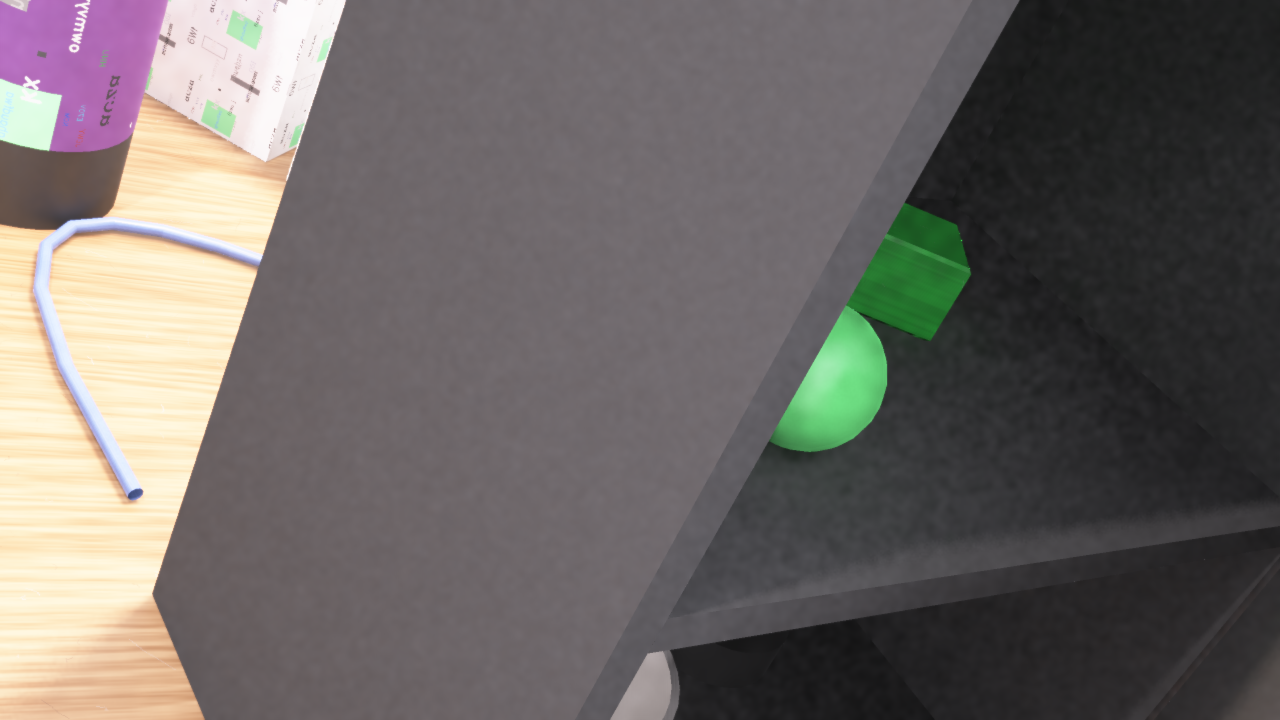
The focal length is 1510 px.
The z-distance from the camera to pixel (880, 415) is 42.9 centimeters.
In the comparison between pixel (1147, 608) and pixel (235, 319), the closer to the camera is pixel (1147, 608).
Seen from the camera, of pixel (54, 20) and pixel (196, 521) the further one is pixel (54, 20).
From where the picture was taken, pixel (929, 510) is about 39.7 centimeters away.
